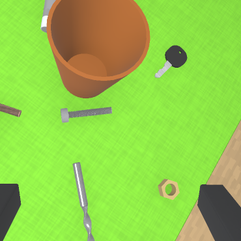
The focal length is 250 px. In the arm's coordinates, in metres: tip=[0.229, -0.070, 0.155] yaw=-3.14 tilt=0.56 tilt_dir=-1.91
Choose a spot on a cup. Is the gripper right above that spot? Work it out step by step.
Cup: at (96, 37)
Where the gripper would land: (78, 173)
Error right in the image ≈ 0.013 m
Error up in the image ≈ 0.137 m
Image right, in the arm's axes = (cos(yaw), sin(yaw)) = (cos(-3.14), sin(-3.14)) = (-1.000, -0.002)
Image up, in the arm's axes = (-sin(yaw), cos(yaw)) = (0.002, -1.000)
Move = error right * image right + error up * image up = 0.013 * (-1.000, -0.002) + 0.137 * (0.002, -1.000) = (-0.013, -0.137) m
New position = tip + move = (0.229, -0.070) + (-0.013, -0.137) = (0.216, -0.207) m
Length of the move = sqrt((-0.013)^2 + (-0.137)^2) = 0.138 m
Lined up (within 0.02 m)? 0.138 >= 0.02, so no
